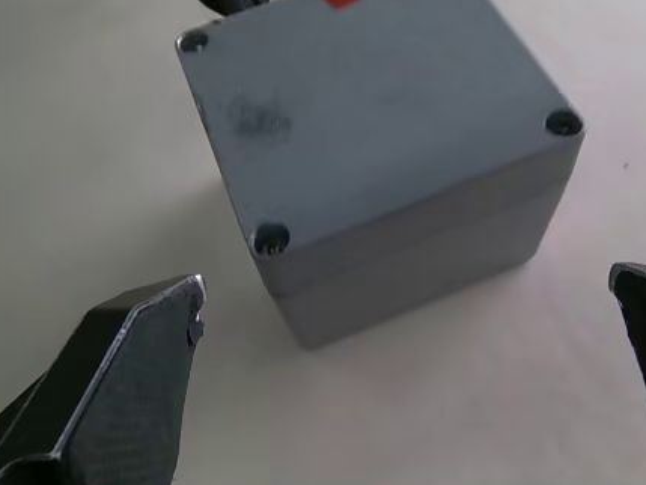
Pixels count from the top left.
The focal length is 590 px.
### Could you estimate how far the flat grey lid at <366, 103> is from the camera?
129 millimeters.

### Does pixel <148, 363> lie farther from the camera than pixel <336, 187>?
No.

### Camera-to-pixel <381, 133> range?
124 millimeters.

### Estimate the camera's range to pixel <539, 201>.
134 millimeters.

### Which object has the greater depth, pixel <631, 280> or pixel <494, 452>?
Pixel <494, 452>.

### Can you measure the flat grey lid at <366, 103> to pixel <539, 201>?
46 millimeters.

